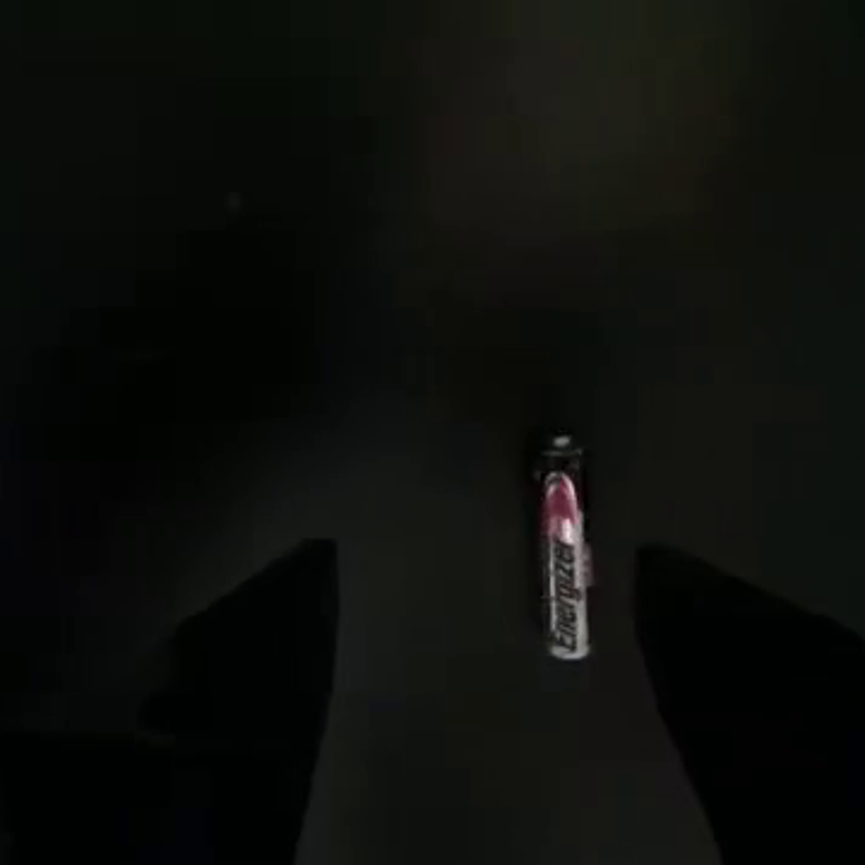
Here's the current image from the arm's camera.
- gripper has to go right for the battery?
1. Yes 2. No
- 1
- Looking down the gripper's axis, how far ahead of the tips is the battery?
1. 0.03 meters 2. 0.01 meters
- 1
